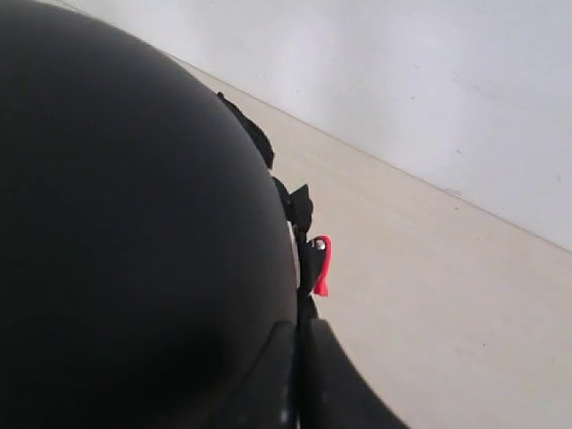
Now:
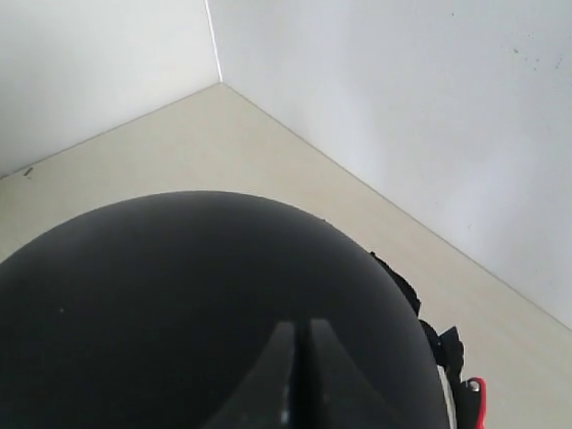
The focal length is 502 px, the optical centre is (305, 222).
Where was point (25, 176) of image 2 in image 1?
out of view
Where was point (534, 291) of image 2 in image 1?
[363, 140]
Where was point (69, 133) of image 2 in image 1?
out of view
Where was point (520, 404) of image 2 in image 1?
[362, 242]
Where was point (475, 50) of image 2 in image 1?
out of view
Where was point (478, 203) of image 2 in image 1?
[298, 61]
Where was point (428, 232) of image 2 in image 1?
[261, 105]
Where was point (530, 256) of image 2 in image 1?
[353, 106]
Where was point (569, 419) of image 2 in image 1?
[404, 244]
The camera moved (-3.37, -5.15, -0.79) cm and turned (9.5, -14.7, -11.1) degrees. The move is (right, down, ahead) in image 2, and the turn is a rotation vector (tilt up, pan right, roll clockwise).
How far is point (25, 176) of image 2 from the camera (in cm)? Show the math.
Match in image 1: out of view, so can't triangulate
Estimated depth ≈ 87.4 cm
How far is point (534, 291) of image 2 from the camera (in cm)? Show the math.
Match in image 1: (363, 140)
Lens distortion: small
Corrected for the turn = (363, 140) rotated by (-9.5, 14.7, 11.1) degrees = (506, 248)
Disparity in y = 248 − 291 = -43 px
Pixels from centre = 248 − 222 = 26 px
Depth = (focal length × move down − pixels from centre × move ahead) / disparity = (502 × (-5.15) − 26 × (-0.79)) / (-43) = (-2585.3 − (-20.54)) / (-43) = -2564.76 / (-43) = 59.6 cm
